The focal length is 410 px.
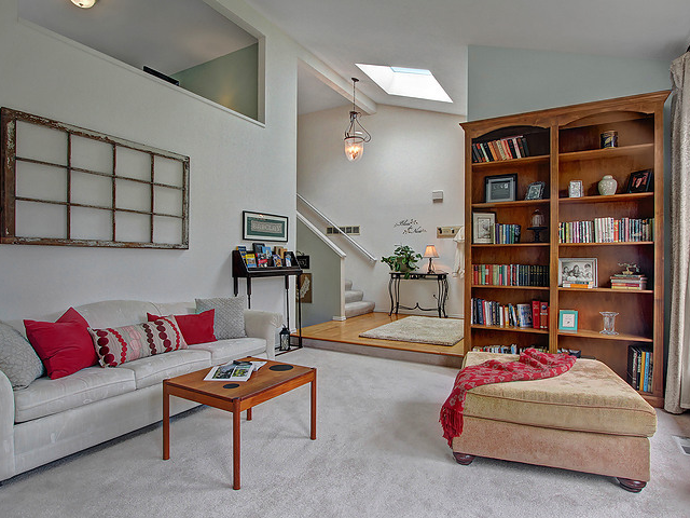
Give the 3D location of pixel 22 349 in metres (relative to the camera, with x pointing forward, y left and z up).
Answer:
(2.33, 1.80, -0.50)

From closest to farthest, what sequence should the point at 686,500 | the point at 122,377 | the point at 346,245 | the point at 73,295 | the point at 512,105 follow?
the point at 686,500, the point at 122,377, the point at 73,295, the point at 512,105, the point at 346,245

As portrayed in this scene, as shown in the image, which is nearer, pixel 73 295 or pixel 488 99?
pixel 73 295

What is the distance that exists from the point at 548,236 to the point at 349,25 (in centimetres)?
306

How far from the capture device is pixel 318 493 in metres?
1.98

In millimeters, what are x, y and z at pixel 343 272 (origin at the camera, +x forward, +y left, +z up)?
(6559, 20, -217)

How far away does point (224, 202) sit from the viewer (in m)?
4.52

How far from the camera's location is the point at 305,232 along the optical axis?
693 cm

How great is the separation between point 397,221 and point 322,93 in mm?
2711

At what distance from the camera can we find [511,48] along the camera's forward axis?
13.3ft

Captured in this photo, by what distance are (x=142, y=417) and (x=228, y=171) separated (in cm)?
274

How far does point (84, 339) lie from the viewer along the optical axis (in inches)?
105

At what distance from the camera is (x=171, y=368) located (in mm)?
2901

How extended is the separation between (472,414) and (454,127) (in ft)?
19.7

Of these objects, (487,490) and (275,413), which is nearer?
(487,490)

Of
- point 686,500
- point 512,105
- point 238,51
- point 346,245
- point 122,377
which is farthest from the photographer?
point 346,245

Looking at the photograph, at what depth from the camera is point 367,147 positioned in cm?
801

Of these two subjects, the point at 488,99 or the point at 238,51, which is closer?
the point at 488,99

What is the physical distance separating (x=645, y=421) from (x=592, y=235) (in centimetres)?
191

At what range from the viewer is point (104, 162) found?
336 cm

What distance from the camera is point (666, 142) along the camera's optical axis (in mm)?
3293

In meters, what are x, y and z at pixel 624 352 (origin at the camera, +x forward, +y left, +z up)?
(3.53, -2.49, -0.83)

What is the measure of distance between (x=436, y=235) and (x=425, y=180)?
3.42 feet
